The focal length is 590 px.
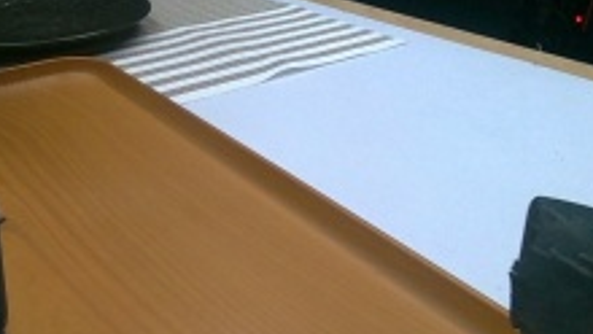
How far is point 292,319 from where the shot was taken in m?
0.210

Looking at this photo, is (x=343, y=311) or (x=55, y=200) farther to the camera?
(x=55, y=200)

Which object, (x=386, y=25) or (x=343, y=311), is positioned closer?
(x=343, y=311)

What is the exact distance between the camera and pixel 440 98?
1.355 ft

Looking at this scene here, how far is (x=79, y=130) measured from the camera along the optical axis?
326 millimetres

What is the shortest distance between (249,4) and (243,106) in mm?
268

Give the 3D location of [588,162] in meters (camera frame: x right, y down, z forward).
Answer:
(0.155, -0.002, 0.341)

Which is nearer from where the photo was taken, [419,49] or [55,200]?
[55,200]

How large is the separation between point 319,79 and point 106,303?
26.4 centimetres

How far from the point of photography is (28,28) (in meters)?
0.475

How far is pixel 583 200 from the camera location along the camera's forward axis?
0.306 metres

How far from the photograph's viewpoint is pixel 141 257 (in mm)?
231

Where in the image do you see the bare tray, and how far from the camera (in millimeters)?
[152, 305], 208 millimeters

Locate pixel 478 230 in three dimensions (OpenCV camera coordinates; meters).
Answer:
(0.080, 0.029, 0.275)

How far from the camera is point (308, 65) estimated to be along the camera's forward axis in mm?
452

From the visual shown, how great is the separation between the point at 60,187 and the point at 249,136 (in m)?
0.114

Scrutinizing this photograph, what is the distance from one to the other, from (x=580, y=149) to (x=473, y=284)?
156 millimetres

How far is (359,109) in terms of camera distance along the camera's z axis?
386mm
